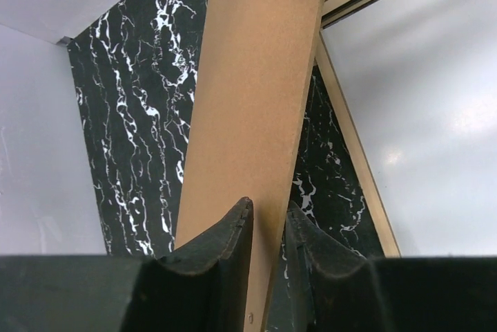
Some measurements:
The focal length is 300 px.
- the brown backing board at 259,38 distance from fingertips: 9.7 cm
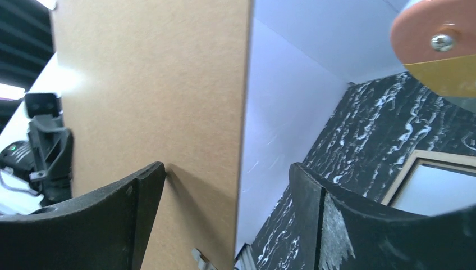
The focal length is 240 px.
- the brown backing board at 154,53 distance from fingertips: 8.0 cm
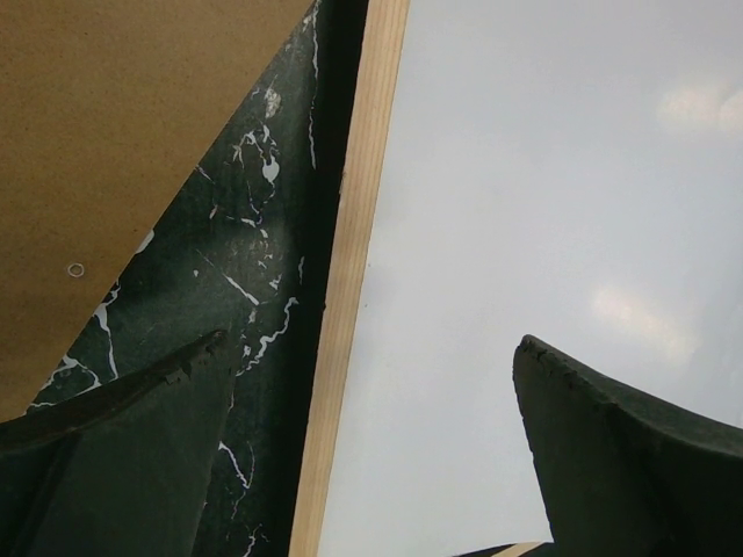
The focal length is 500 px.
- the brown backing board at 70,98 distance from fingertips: 10.5 cm
